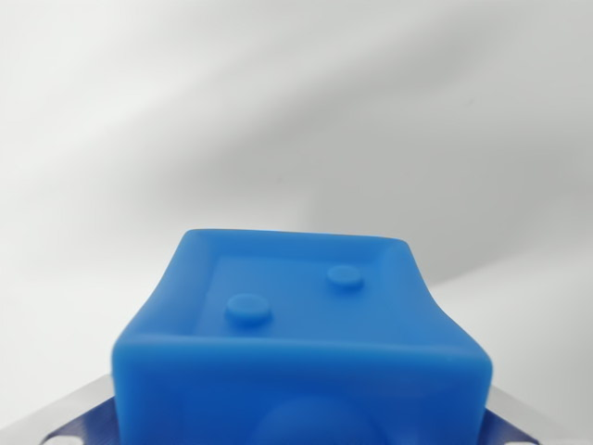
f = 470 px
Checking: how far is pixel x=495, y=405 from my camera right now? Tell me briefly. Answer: Approximately 8.7 centimetres.
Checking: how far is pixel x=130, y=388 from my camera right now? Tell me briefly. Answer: Approximately 7.1 centimetres.
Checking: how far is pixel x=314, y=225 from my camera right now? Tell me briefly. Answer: Approximately 17.5 centimetres.
